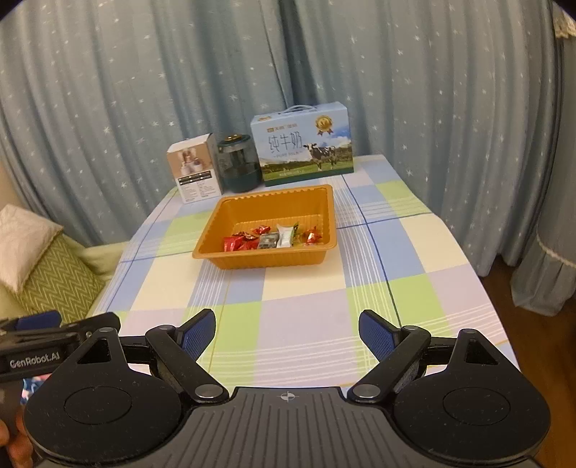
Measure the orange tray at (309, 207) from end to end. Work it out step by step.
Actual size: about 27.3 cm
Edge pixels: (201, 234), (335, 223)
Apparent size = sqrt((335 - 201)^2 + (234 - 223)^2) = 134 px
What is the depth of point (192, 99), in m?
0.817
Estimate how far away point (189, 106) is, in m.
0.835
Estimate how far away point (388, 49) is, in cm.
68.8
